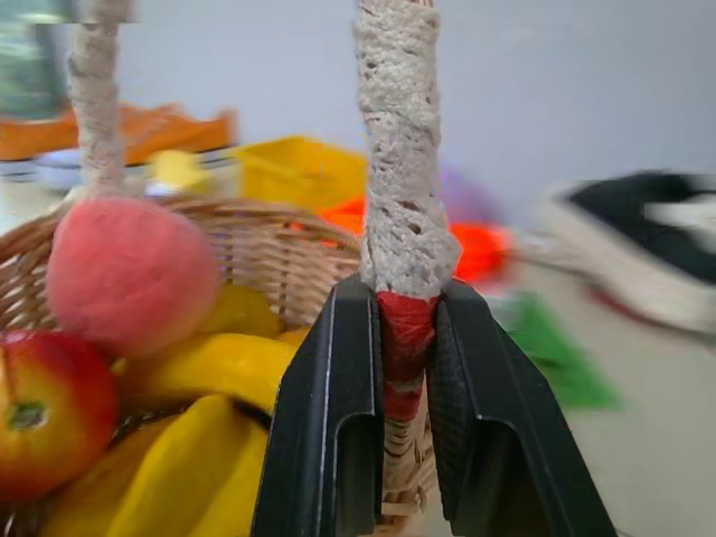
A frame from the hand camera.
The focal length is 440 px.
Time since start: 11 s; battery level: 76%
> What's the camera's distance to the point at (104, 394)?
17.1 centimetres or so.
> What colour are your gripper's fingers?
My gripper's fingers are black.
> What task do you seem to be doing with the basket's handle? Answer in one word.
Grasping
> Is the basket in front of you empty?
No, the basket has fruit-like items in it.
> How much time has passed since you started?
11 s have passed since I started.
